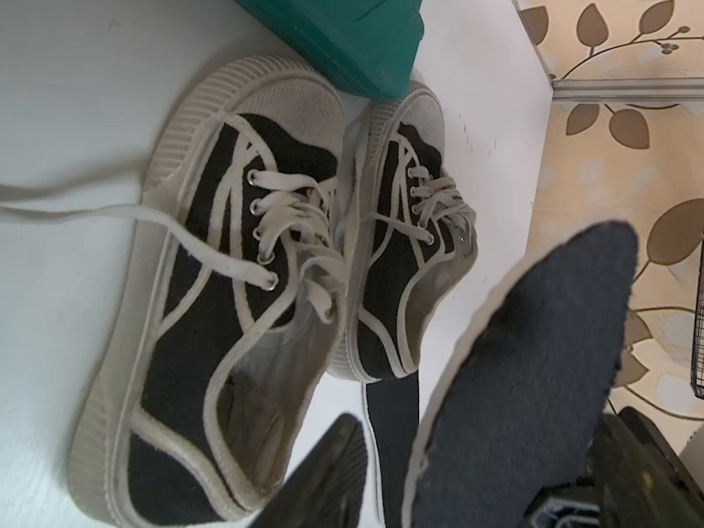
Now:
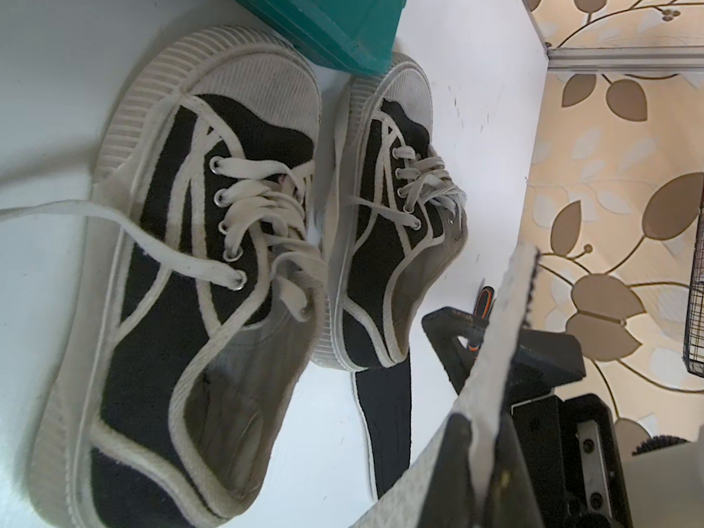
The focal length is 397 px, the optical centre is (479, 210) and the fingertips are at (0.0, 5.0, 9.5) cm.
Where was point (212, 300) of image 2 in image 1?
[247, 298]
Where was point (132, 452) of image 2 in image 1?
[168, 439]
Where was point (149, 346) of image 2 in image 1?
[188, 340]
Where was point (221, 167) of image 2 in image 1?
[257, 179]
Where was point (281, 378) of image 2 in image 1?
[302, 380]
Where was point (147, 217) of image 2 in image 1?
[192, 221]
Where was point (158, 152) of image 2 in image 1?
[204, 164]
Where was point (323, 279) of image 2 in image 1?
[345, 283]
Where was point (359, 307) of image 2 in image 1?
[374, 317]
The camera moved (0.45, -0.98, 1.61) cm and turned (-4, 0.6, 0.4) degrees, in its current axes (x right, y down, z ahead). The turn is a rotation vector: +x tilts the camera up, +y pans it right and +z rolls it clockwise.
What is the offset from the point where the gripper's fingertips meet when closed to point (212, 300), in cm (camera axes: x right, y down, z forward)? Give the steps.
In image 1: (247, 298)
Lens distortion: small
Corrected for the turn = (247, 298) rotated by (4, -0.6, -0.4) degrees = (245, 271)
Shift in x = 245 - 212 = 33 px
Pixels from centre = 245 - 479 = -234 px
Depth = (focal length * move right - pixels from centre * move ahead) / shift = (397 * 0.45 - (-234) * 1.61) / 33 = (178.65 - (-376.74)) / 33 = 555.39 / 33 = 16.8 cm
Right of the camera ~ -11.4 cm
Down from the camera ~ 3.6 cm
Offset = (right, down, depth) - fingertips = (-11.4, 3.6, 16.8) - (0.0, 5.0, 9.5) = (-11.4, -1.4, 7.3) cm
Would the fingertips close on that exact spot? no
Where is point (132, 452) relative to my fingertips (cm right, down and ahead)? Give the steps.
In image 1: (168, 439)
Lens distortion: small
Corrected for the turn = (168, 439) rotated by (4, -0.6, -0.4) degrees = (174, 407)
Shift in y = 407 - 452 = -45 px
Pixels from centre = 407 - 210 = 197 px
Depth = (focal length * move down - pixels from centre * move ahead) / shift = (397 * (-0.98) - 197 * 1.61) / (-45) = (-389.06 - 317.17) / (-45) = -706.23 / (-45) = 15.7 cm
Right of the camera ~ -13.8 cm
Down from the camera ~ 9.0 cm
Offset = (right, down, depth) - fingertips = (-13.8, 9.0, 15.7) - (0.0, 5.0, 9.5) = (-13.8, 4.0, 6.2) cm
Would the fingertips close on that exact spot? no
